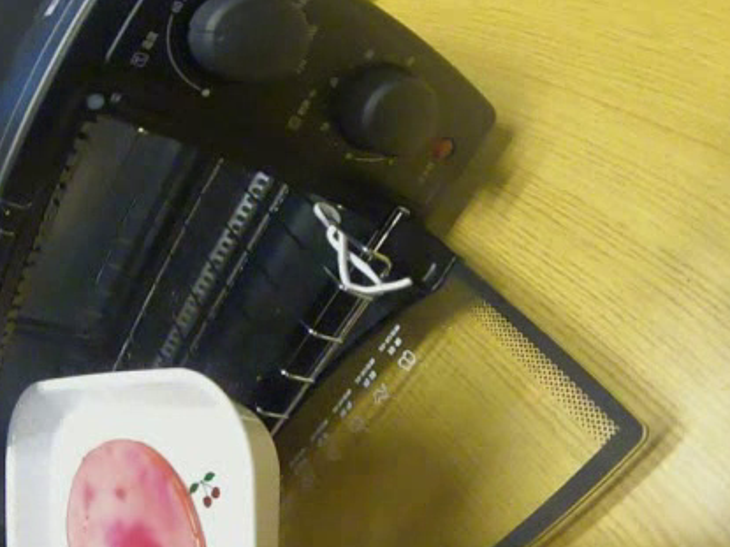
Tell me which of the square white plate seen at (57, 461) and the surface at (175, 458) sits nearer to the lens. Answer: the surface at (175, 458)
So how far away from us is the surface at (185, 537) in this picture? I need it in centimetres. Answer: The depth is 15.0 centimetres.
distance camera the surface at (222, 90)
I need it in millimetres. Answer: It's about 178 millimetres away.
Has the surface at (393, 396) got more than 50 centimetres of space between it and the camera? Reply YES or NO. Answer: NO
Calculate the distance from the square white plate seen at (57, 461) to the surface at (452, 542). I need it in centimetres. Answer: 17.7 centimetres or so.
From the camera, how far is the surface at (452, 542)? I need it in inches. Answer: I'd estimate 9.1 inches.
